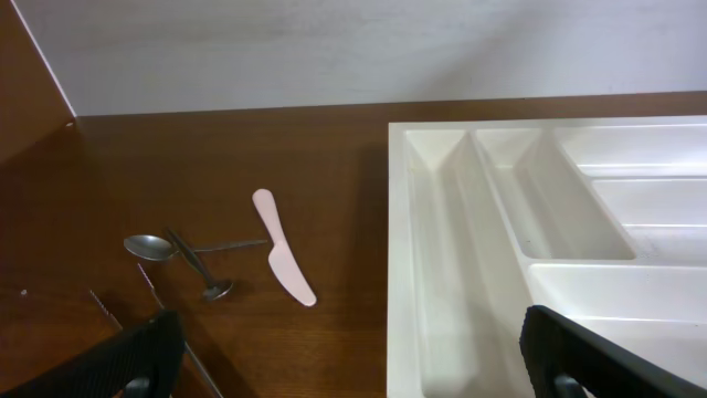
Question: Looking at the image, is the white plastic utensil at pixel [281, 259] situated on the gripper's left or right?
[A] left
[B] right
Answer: [A]

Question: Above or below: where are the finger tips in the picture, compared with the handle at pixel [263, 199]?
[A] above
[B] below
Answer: [B]

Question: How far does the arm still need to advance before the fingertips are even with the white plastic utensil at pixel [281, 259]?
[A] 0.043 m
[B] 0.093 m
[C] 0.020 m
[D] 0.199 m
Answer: [D]

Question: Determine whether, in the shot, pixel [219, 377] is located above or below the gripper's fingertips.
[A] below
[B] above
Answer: [A]

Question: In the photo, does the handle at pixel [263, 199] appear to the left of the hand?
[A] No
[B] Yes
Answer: [B]

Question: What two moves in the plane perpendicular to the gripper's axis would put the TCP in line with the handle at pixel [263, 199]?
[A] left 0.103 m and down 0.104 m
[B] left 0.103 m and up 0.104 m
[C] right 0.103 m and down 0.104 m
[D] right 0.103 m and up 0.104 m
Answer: [A]

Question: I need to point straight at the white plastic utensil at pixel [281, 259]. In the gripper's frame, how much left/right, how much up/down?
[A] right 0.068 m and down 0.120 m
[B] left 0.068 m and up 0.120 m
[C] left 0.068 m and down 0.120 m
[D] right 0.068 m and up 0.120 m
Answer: [C]

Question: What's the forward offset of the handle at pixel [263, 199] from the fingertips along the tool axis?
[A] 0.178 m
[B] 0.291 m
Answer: [B]

